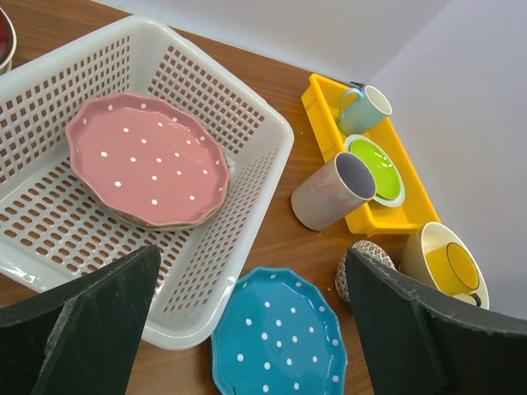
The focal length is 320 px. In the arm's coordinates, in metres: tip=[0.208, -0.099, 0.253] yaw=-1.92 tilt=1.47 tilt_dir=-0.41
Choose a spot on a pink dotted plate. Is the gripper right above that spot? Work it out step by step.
Pink dotted plate: pixel (146, 160)
Spot straight below the gripper: (161, 322)
Offset right in the image ≈ -0.038 m
Offset up in the image ≈ 0.202 m
Image right, in the arm's axes = (cos(yaw), sin(yaw)) = (cos(-1.92), sin(-1.92)) = (-0.342, -0.940)
Image up, in the arm's axes = (-sin(yaw), cos(yaw)) = (0.940, -0.342)
Move = offset right × image right + offset up × image up = -0.038 × (-0.342, -0.940) + 0.202 × (0.940, -0.342) = (0.203, -0.033) m
Goal = tip + move = (0.208, -0.099) + (0.203, -0.033) = (0.411, -0.132) m
Length of the move = √(0.203² + (-0.033)²) = 0.206 m
Lined up (within 0.02 m)? 0.206 ≥ 0.02, so no
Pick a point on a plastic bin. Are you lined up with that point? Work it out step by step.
Plastic bin: pixel (59, 236)
Spot straight below the gripper: (161, 322)
Offset right in the image ≈ -0.096 m
Offset up in the image ≈ 0.093 m
Image right, in the arm's axes = (cos(yaw), sin(yaw)) = (cos(-1.92), sin(-1.92)) = (-0.342, -0.940)
Image up, in the arm's axes = (-sin(yaw), cos(yaw)) = (0.940, -0.342)
Move = offset right × image right + offset up × image up = -0.096 × (-0.342, -0.940) + 0.093 × (0.940, -0.342) = (0.120, 0.058) m
Goal = tip + move = (0.208, -0.099) + (0.120, 0.058) = (0.328, -0.041) m
Length of the move = √(0.120² + 0.058²) = 0.133 m
Lined up (within 0.02 m)? 0.133 ≥ 0.02, so no
